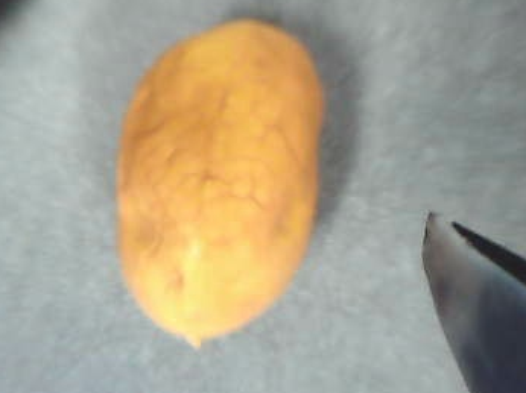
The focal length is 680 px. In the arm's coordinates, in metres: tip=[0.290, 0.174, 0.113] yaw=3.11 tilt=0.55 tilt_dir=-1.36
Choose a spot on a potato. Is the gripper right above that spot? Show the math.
Potato: at (218, 173)
Going straight down, the gripper lands at: (210, 226)
Gap right in the image ≈ 0.002 m
Gap up in the image ≈ 0.013 m
Image right, in the arm's axes = (cos(yaw), sin(yaw)) = (cos(3.11), sin(3.11)) = (-1.000, 0.032)
Image up, in the arm's axes = (-sin(yaw), cos(yaw)) = (-0.032, -1.000)
Move = gap right × image right + gap up × image up = 0.002 × (-1.000, 0.032) + 0.013 × (-0.032, -1.000) = (-0.002, -0.013) m
Target = tip + move = (0.290, 0.174) + (-0.002, -0.013) = (0.288, 0.161) m
Length of the move = √((-0.002)² + (-0.013)²) = 0.013 m
Lined up (within 0.02 m)? 0.013 < 0.02, so yes
